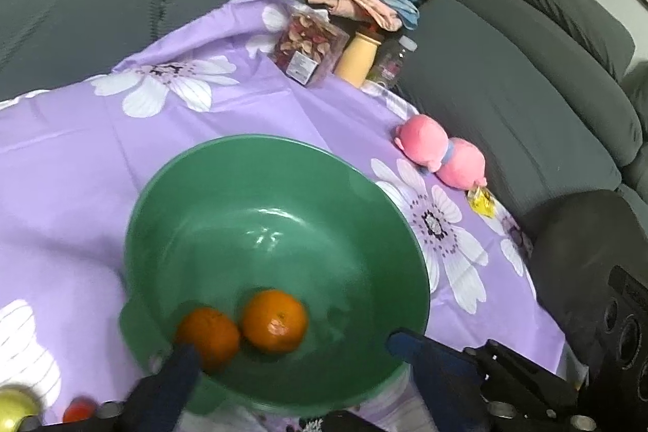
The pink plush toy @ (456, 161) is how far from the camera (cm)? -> ~48.0 centimetres.
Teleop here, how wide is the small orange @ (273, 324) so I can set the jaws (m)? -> ~0.044 metres.
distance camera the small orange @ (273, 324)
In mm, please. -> ~205 millimetres.
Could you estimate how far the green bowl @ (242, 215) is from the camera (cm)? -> ~27.0 centimetres.
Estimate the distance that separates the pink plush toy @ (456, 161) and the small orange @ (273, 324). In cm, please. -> ~44.4 centimetres.
